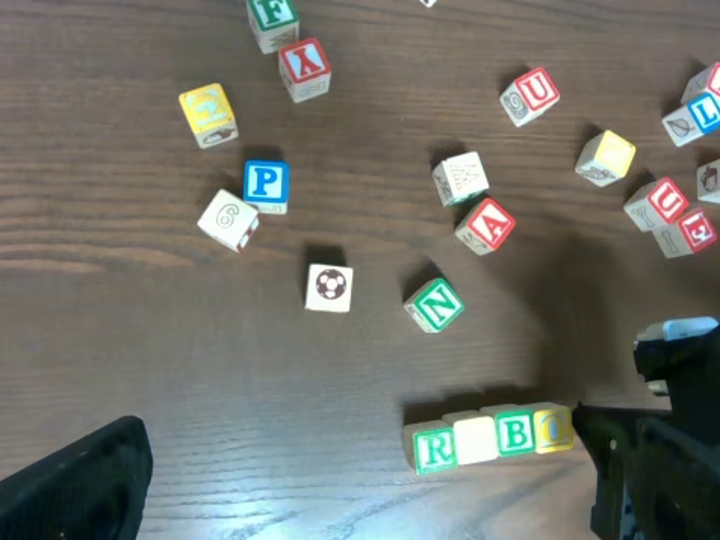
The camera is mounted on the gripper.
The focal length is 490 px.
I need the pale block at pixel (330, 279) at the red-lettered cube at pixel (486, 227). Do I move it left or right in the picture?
Right
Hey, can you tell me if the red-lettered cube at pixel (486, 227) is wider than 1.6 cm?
Yes
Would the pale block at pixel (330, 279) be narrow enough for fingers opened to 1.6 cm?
No
